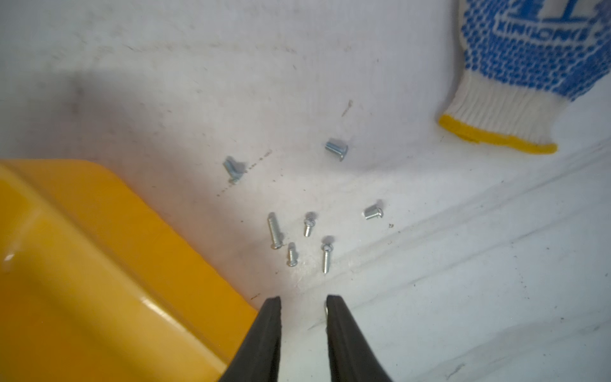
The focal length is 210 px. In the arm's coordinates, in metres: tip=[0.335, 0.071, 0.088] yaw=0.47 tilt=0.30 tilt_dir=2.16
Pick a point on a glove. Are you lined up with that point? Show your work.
Glove: pixel (537, 45)
Spot straight below the gripper: (306, 237)
Error right in the image ≈ 0.143 m
Error up in the image ≈ 0.126 m
Image right, in the arm's axes = (cos(yaw), sin(yaw)) = (cos(0.47), sin(0.47)) = (0.892, 0.453)
Image up, in the arm's axes = (-sin(yaw), cos(yaw)) = (-0.453, 0.892)
Move = error right * image right + error up * image up = 0.143 * (0.892, 0.453) + 0.126 * (-0.453, 0.892) = (0.070, 0.177) m
Goal = tip + move = (0.335, 0.071) + (0.070, 0.177) = (0.405, 0.248) m
Length of the move = sqrt(0.070^2 + 0.177^2) = 0.190 m
Lined up (within 0.02 m)? 0.190 >= 0.02, so no
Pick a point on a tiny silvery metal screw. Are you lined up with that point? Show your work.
Tiny silvery metal screw: pixel (277, 240)
Spot straight below the gripper: (306, 237)
Error right in the image ≈ -0.023 m
Error up in the image ≈ -0.002 m
Image right, in the arm's axes = (cos(yaw), sin(yaw)) = (cos(0.47), sin(0.47)) = (0.892, 0.453)
Image up, in the arm's axes = (-sin(yaw), cos(yaw)) = (-0.453, 0.892)
Move = error right * image right + error up * image up = -0.023 * (0.892, 0.453) + (-0.002) * (-0.453, 0.892) = (-0.020, -0.012) m
Goal = tip + move = (0.335, 0.071) + (-0.020, -0.012) = (0.315, 0.059) m
Length of the move = sqrt((-0.020)^2 + (-0.012)^2) = 0.023 m
Lined up (within 0.02 m)? 0.023 >= 0.02, so no
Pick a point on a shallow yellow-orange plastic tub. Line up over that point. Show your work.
Shallow yellow-orange plastic tub: pixel (117, 307)
Spot straight below the gripper: (306, 237)
Error right in the image ≈ -0.165 m
Error up in the image ≈ -0.063 m
Image right, in the arm's axes = (cos(yaw), sin(yaw)) = (cos(0.47), sin(0.47)) = (0.892, 0.453)
Image up, in the arm's axes = (-sin(yaw), cos(yaw)) = (-0.453, 0.892)
Move = error right * image right + error up * image up = -0.165 * (0.892, 0.453) + (-0.063) * (-0.453, 0.892) = (-0.119, -0.131) m
Goal = tip + move = (0.335, 0.071) + (-0.119, -0.131) = (0.216, -0.060) m
Length of the move = sqrt((-0.119)^2 + (-0.131)^2) = 0.177 m
Already lined up (within 0.02 m)? 0.177 >= 0.02, so no
